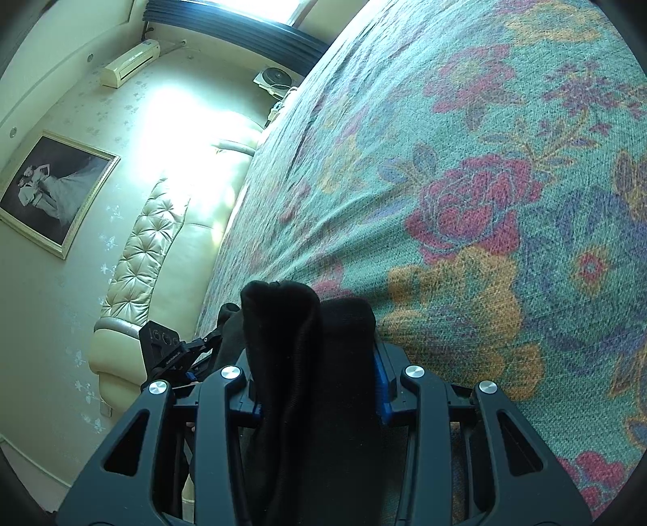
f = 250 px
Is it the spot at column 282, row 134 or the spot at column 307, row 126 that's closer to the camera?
the spot at column 307, row 126
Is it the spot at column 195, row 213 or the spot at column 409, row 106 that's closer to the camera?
the spot at column 409, row 106
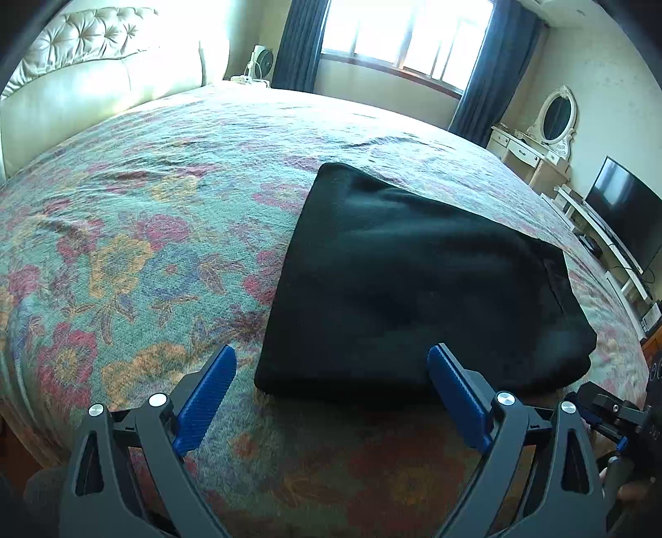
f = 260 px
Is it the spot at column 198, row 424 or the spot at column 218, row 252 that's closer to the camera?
the spot at column 198, row 424
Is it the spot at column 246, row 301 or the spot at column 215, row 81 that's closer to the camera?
the spot at column 246, row 301
